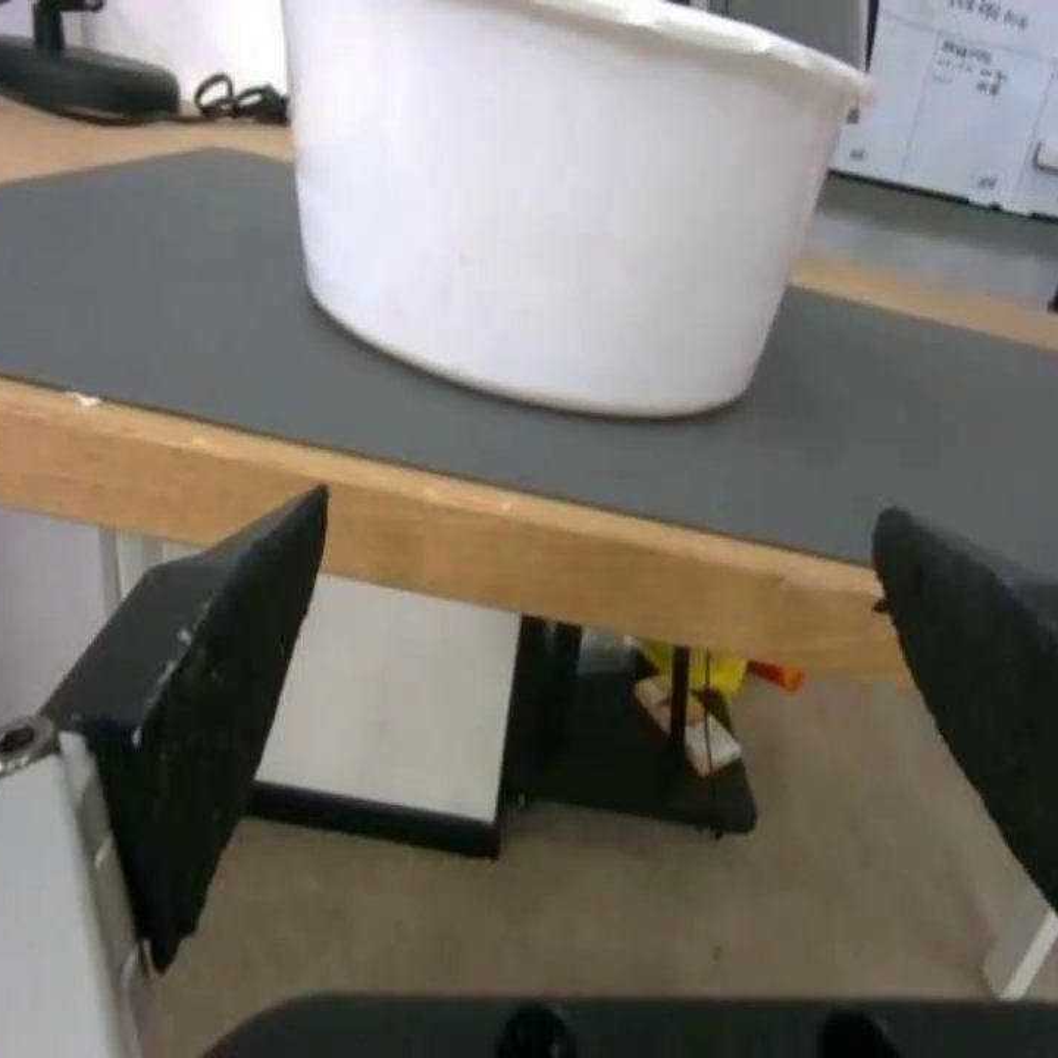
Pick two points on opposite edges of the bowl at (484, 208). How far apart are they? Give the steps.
Actual size ≈ 18.3 cm
Edges: (299, 208), (813, 208)
Size in pixels = 813 - 299 = 514 px
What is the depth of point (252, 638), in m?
0.103
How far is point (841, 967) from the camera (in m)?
1.122
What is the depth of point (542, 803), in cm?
125.9
